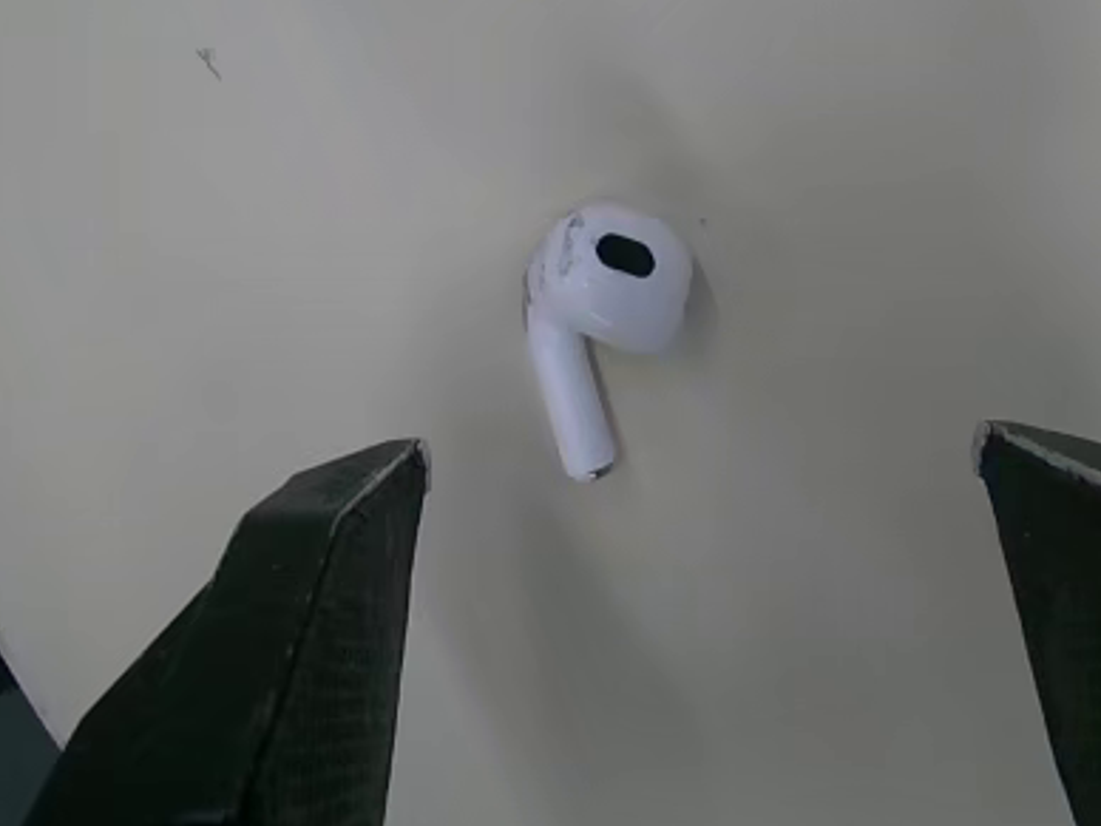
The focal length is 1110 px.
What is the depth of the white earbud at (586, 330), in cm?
12.3
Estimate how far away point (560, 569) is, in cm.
13.0
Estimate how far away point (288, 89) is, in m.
0.12
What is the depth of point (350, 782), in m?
0.07
